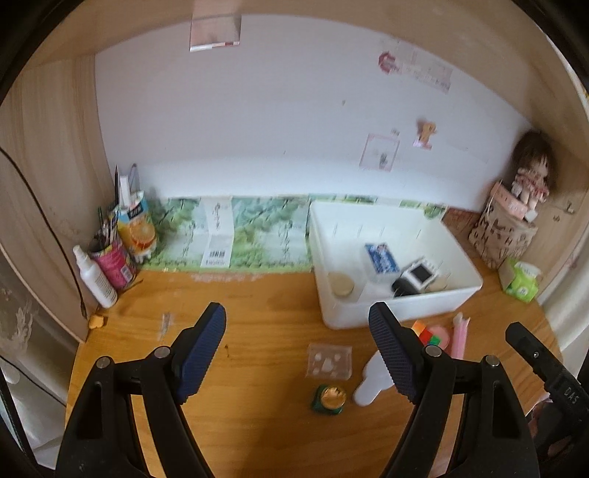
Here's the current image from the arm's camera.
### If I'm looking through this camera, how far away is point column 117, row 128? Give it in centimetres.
28.2

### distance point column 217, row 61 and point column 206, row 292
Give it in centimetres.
39.0

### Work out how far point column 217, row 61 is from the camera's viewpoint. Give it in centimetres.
25.0

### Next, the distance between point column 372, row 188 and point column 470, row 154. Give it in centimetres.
28.0

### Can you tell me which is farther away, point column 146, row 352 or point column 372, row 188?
point column 372, row 188

